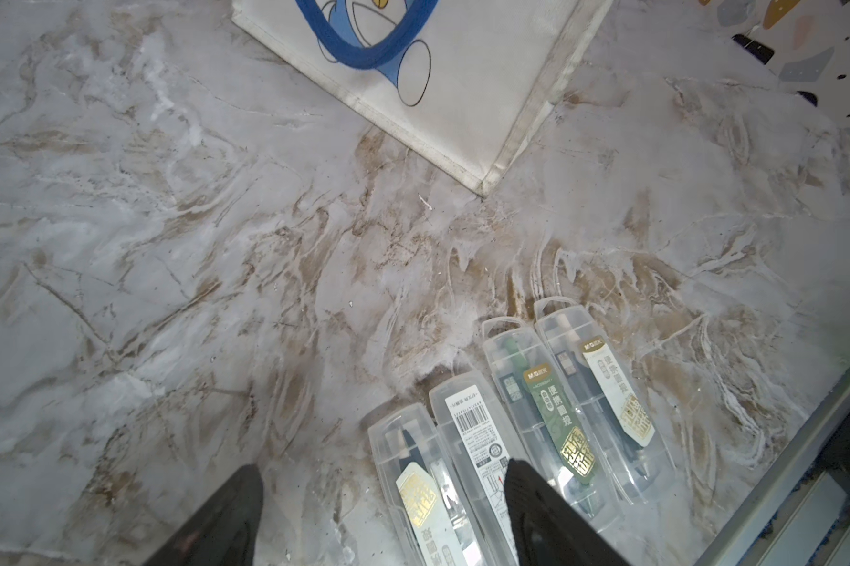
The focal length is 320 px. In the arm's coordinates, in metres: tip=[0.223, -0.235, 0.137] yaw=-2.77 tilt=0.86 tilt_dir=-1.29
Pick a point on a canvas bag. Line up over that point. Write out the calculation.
Canvas bag: pixel (463, 94)
Spot straight below the gripper: (365, 457)
Error right in the image ≈ 0.063 m
Error up in the image ≈ 0.234 m
Image right, in the arm's axes = (cos(yaw), sin(yaw)) = (cos(-2.77), sin(-2.77)) = (-0.932, -0.363)
Image up, in the arm's axes = (-sin(yaw), cos(yaw)) = (0.363, -0.932)
Move = error right × image right + error up × image up = 0.063 × (-0.932, -0.363) + 0.234 × (0.363, -0.932) = (0.026, -0.241) m
Target = tip + move = (0.223, -0.235) + (0.026, -0.241) = (0.249, -0.476) m
Distance to move = √(0.026² + (-0.241)²) = 0.242 m
Lined up before moving (within 0.02 m)? 0.242 ≥ 0.02, so no
